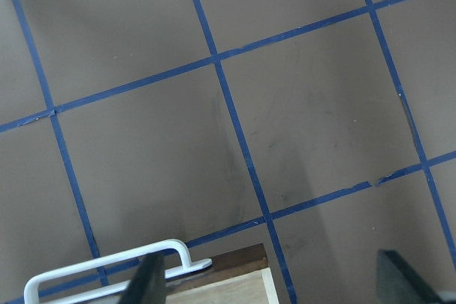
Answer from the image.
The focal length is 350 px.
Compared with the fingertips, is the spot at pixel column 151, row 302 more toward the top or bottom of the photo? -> The spot at pixel column 151, row 302 is closer to the bottom edge than the fingertips.
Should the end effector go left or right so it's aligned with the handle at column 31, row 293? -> Left!
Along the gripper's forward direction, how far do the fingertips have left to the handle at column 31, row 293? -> 176 millimetres or so.
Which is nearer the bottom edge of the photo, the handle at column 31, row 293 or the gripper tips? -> The handle at column 31, row 293 is closer to the bottom edge than the gripper tips.
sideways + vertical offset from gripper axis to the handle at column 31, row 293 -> The gripper should go 224 millimetres left and 122 millimetres down.
